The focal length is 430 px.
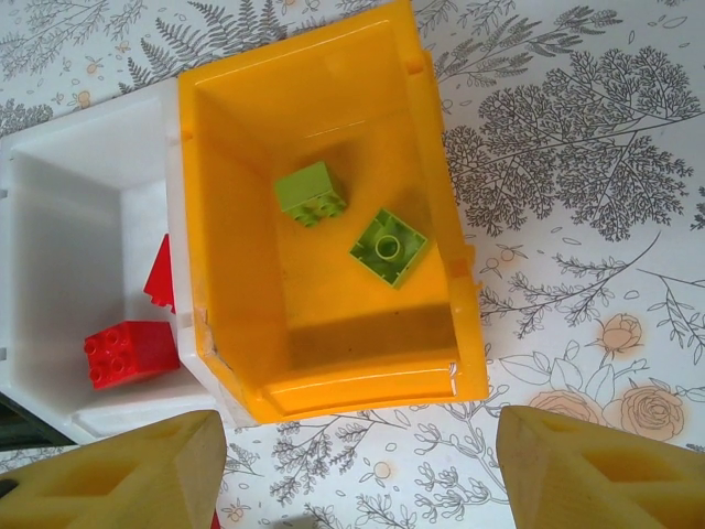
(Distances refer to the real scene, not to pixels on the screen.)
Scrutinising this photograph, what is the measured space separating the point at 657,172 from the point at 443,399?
0.161 metres

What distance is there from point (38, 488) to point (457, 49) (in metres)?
0.279

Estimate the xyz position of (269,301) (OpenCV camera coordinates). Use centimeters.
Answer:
(-4.9, 2.1, 24.3)

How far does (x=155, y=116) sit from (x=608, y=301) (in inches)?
10.11

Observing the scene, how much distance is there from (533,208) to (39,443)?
330 millimetres

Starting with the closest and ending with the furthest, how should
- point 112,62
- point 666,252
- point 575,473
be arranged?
1. point 575,473
2. point 666,252
3. point 112,62

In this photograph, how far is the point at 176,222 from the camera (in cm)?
20.3

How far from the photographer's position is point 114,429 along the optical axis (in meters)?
0.246

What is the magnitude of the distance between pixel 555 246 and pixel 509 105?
3.38 inches

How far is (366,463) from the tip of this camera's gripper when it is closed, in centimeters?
16.5

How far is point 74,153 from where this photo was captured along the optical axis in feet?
0.828

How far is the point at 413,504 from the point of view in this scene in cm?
23.0

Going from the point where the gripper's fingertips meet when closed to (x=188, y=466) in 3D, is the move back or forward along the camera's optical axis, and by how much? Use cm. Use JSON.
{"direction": "back", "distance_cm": 1.8}

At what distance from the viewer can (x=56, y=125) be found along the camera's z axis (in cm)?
23.4

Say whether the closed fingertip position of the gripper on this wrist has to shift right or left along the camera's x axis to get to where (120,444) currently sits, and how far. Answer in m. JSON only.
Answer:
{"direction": "left", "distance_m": 0.042}

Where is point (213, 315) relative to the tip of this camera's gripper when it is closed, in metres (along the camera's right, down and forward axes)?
(-0.064, -0.013, 0.097)

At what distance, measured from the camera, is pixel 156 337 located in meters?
0.268

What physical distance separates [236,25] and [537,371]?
0.997 feet

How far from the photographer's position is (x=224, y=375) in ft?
0.647

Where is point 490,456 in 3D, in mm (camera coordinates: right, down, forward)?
(70, 100, 223)

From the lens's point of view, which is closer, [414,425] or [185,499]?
[185,499]

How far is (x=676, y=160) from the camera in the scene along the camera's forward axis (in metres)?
0.219

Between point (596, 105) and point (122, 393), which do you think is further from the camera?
point (122, 393)

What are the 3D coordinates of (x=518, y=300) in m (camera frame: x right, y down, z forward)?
(0.087, 0.019, 0.230)

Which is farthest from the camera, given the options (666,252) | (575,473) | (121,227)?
(121,227)

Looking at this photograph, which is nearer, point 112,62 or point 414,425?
point 414,425

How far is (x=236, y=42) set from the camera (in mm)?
306
